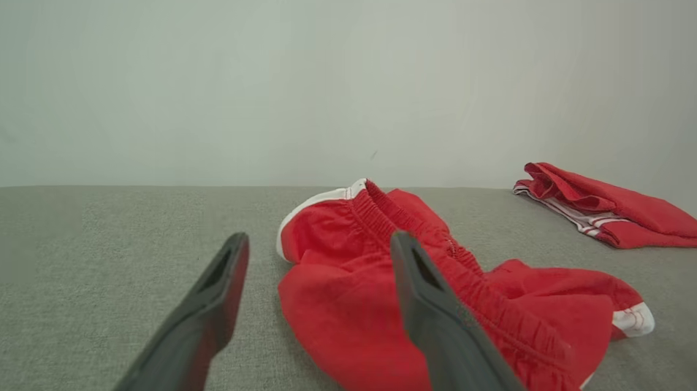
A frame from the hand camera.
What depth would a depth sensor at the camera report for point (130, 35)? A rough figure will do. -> It's 46 cm away.
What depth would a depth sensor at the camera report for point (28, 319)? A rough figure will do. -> It's 19 cm away.
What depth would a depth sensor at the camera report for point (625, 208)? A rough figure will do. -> It's 42 cm away.
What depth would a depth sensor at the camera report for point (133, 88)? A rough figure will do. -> It's 48 cm away.
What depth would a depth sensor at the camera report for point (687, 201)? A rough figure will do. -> It's 91 cm away.
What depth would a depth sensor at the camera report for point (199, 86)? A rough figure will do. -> It's 51 cm away.
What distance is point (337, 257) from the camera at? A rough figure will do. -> Looks like 24 cm.
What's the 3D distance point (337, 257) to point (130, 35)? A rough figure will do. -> Roughly 45 cm in a straight line.
